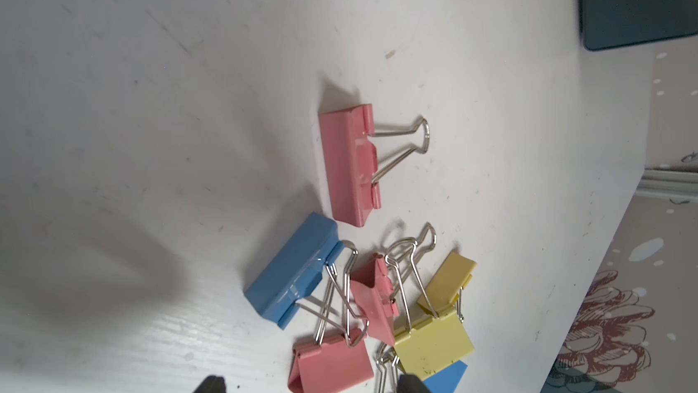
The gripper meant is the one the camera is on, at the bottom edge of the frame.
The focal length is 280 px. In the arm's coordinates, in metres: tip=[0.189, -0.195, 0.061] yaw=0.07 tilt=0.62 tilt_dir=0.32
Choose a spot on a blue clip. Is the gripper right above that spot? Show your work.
Blue clip: pixel (294, 271)
Where the gripper would land: (251, 308)
Gap right in the image ≈ 0.017 m
Gap up in the image ≈ 0.021 m
Image right, in the arm's axes = (cos(yaw), sin(yaw)) = (cos(0.07), sin(0.07)) = (0.998, 0.070)
Image up, in the arm's axes = (-sin(yaw), cos(yaw)) = (-0.070, 0.998)
Move = gap right · image right + gap up · image up = 0.017 · (0.998, 0.070) + 0.021 · (-0.070, 0.998) = (0.015, 0.022) m
New position = tip + move = (0.189, -0.195) + (0.015, 0.022) = (0.204, -0.173) m
Distance to move = √(0.015² + 0.022²) = 0.027 m
Lined up (within 0.02 m)? 0.027 ≥ 0.02, so no
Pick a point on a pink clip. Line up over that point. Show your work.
Pink clip: pixel (330, 372)
Where the gripper would land: (251, 308)
Gap right in the image ≈ 0.039 m
Gap up in the image ≈ -0.047 m
Image right, in the arm's axes = (cos(yaw), sin(yaw)) = (cos(0.07), sin(0.07)) = (0.998, 0.070)
Image up, in the arm's axes = (-sin(yaw), cos(yaw)) = (-0.070, 0.998)
Move = gap right · image right + gap up · image up = 0.039 · (0.998, 0.070) + (-0.047) · (-0.070, 0.998) = (0.042, -0.044) m
New position = tip + move = (0.189, -0.195) + (0.042, -0.044) = (0.231, -0.239) m
Distance to move = √(0.042² + (-0.044)²) = 0.061 m
Lined up already (within 0.02 m)? 0.061 ≥ 0.02, so no
